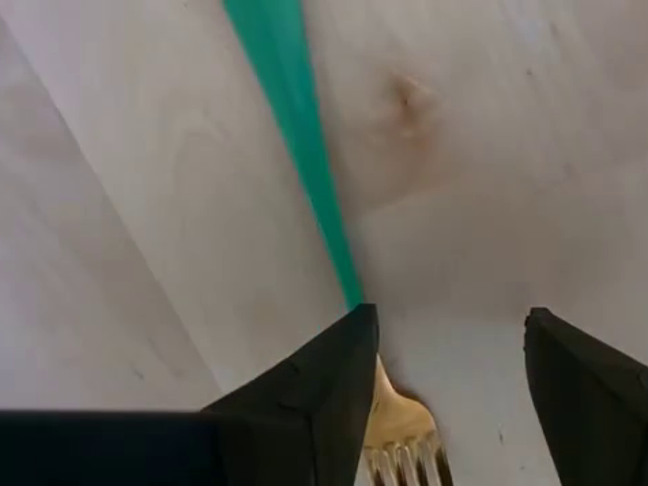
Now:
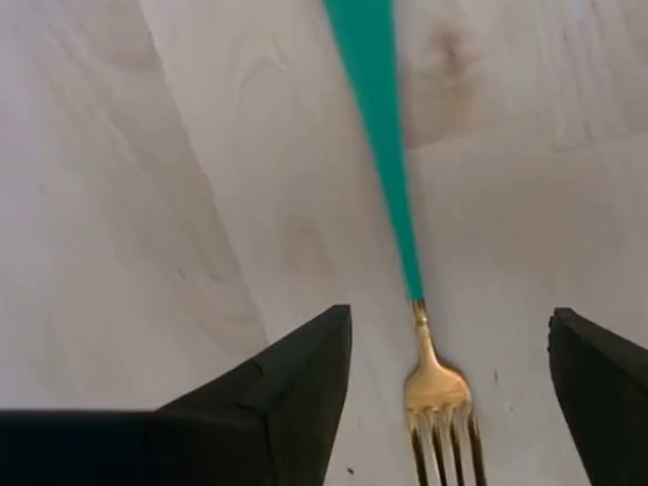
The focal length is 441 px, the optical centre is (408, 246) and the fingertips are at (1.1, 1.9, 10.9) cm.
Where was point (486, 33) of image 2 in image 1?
[441, 74]
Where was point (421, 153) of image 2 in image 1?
[379, 211]
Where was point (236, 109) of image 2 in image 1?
[171, 186]
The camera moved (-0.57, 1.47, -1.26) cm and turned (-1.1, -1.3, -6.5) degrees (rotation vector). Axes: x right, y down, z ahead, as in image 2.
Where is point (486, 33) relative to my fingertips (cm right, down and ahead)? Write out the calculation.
Match in image 1: (441, 74)
Lens distortion: small
With the camera's turn undone = (441, 74) rotated by (1.1, 1.3, 6.5) degrees = (471, 69)
Shift in y = 69 − 33 = 36 px
Pixels from centre = 69 − 246 = -177 px
Depth = (focal length × move down − pixels from centre × move ahead) / shift = (441 × 1.47 − (-177) × (-1.26)) / 36 = (648.27 − 223.02) / 36 = 425.25 / 36 = 11.8 cm
Right of the camera = (x − centre x) × depth / focal length = (486 − 408) × 11.8 / 441 = 2.1 cm
Down from the camera = (y − centre y) × depth / focal length = (33 − 246) × 11.8 / 441 = -5.7 cm
Offset = (right, down, depth) − fingertips = (2.1, -5.7, 11.8) − (1.1, 1.9, 10.9) = (1.0, -7.6, 0.9) cm
Between the fingers? no
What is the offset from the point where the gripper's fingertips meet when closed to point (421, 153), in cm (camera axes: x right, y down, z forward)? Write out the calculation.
Match in image 1: (379, 211)
Lens distortion: small
With the camera's turn undone = (379, 211) rotated by (1.1, 1.3, 6.5) degrees = (394, 200)
Shift in y = 200 − 153 = 47 px
Pixels from centre = 200 − 246 = -46 px
Depth = (focal length × move down − pixels from centre × move ahead) / shift = (441 × 1.47 − (-46) × (-1.26)) / 47 = (648.27 − 57.96) / 47 = 590.31 / 47 = 12.6 cm
Right of the camera = (x − centre x) × depth / focal length = (421 − 408) × 12.6 / 441 = 0.4 cm
Down from the camera = (y − centre y) × depth / focal length = (153 − 246) × 12.6 / 441 = -2.7 cm
Offset = (right, down, depth) − fingertips = (0.4, -2.7, 12.6) − (1.1, 1.9, 10.9) = (-0.7, -4.6, 1.7) cm
Between the fingers? no
